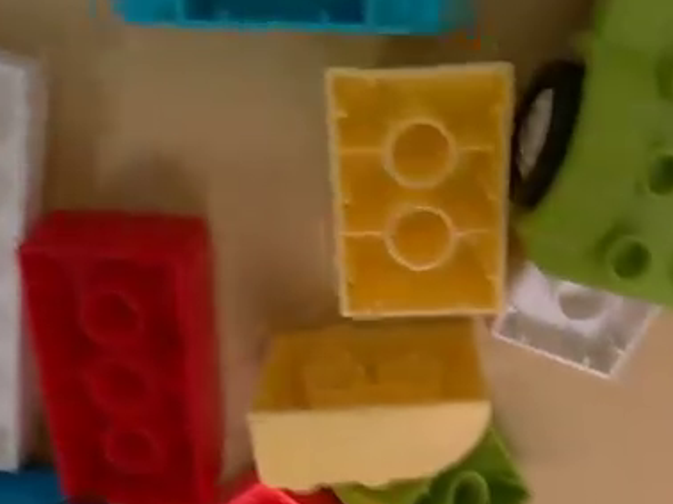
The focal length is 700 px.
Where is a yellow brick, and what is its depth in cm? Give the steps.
Location: (421, 248)
Edge pixels: (418, 67), (423, 315)
Apparent size = sqrt((423 - 418)**2 + (315 - 67)**2) = 248 px
True size ~ 4.8 cm
Distance from the camera = focal length * true size / apparent size = 700 * 4.8 / 248 = 13.5 cm
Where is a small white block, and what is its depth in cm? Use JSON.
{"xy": [574, 319], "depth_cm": 15.7}
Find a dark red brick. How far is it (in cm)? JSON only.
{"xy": [121, 360], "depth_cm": 14.4}
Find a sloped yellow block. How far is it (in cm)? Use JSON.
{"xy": [372, 408], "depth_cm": 14.2}
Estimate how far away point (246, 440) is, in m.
0.181
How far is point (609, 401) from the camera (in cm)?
18.2
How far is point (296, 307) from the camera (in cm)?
16.5
